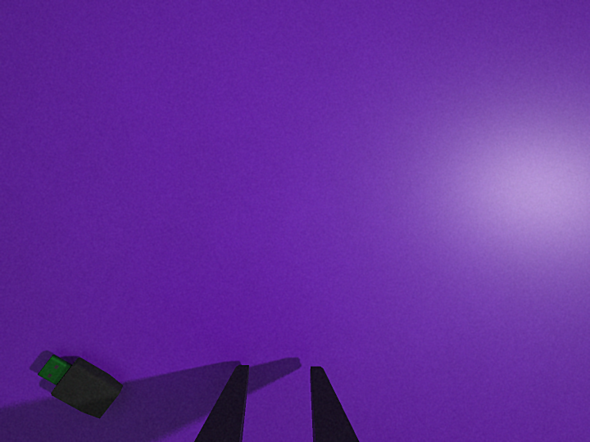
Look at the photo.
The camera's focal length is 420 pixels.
### How far is the point at (310, 61) located from the plug @ (81, 385)?
0.130 metres

### Which one is deeper in the image, the plug @ (81, 385) or the point at (554, 387)?
The point at (554, 387)

### What's the as-the-crow-flies distance from the point at (108, 361) to the point at (527, 262)?
0.160 metres

### If you stretched a string from the point at (554, 387) straight to the point at (18, 171), how long would it be?
0.218 metres

### Given the point at (108, 361) and the point at (527, 262), return the one closer to the camera.
The point at (108, 361)

### The point at (115, 142): less than 0.07 metres from camera? Return a boolean.
False

### Range to the point at (130, 49)?
0.129 metres

### Give me the range from the camera to the point at (310, 61).
0.139 metres

